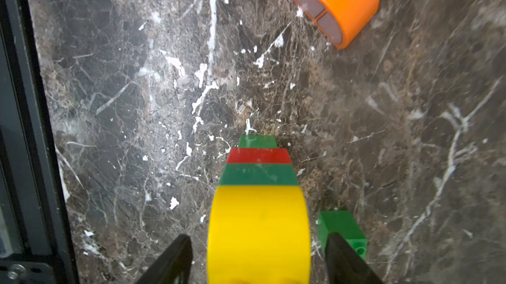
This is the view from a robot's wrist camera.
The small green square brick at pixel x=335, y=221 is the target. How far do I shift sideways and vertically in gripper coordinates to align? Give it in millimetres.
Right 74mm / down 74mm.

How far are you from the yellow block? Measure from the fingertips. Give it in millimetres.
~36mm.

